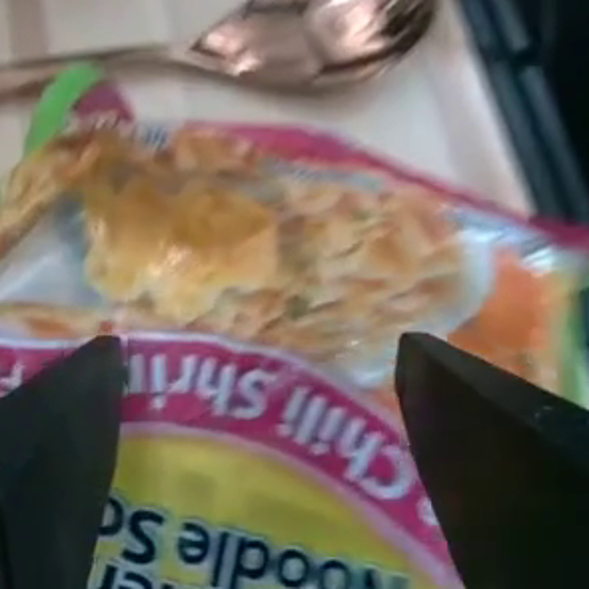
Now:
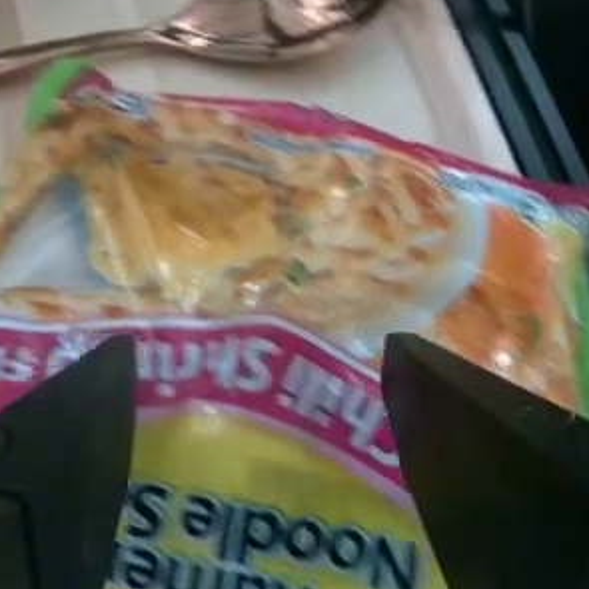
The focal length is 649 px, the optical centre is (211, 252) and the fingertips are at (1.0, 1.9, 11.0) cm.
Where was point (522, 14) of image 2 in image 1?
[544, 55]
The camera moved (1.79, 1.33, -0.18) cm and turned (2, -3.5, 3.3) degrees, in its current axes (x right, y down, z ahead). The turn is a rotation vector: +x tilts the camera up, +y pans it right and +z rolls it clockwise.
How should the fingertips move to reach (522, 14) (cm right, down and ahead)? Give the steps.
Match in image 1: (544, 55)
Lens distortion: small
Without the rotation = (544, 55) rotated by (-2, 3.5, -3.3) degrees = (580, 53)
Shift in x = 580 - 522 = 58 px
Pixels from centre = 580 - 211 = 369 px
Depth = (focal length * move right - pixels from centre * move ahead) / shift = (649 * 1.79 - 369 * (-0.18)) / 58 = (1161.71 - (-66.42)) / 58 = 1228.13 / 58 = 21.2 cm
Right of the camera = (x - centre x) * depth / focal length = (522 - 211) * 21.2 / 649 = 10.2 cm
Down from the camera = (y - centre y) * depth / focal length = (14 - 252) * 21.2 / 649 = -7.8 cm
From the fingertips = (right, down, depth) - fingertips = (10.2, -7.8, 21.2) - (1.0, 1.9, 11.0) = (9.2, -9.7, 10.2) cm
Between the fingers? no
